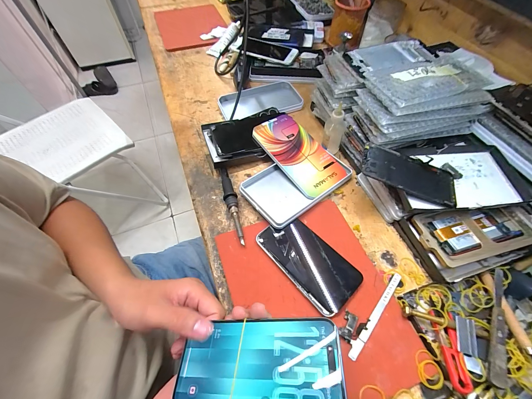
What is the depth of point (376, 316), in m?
0.298
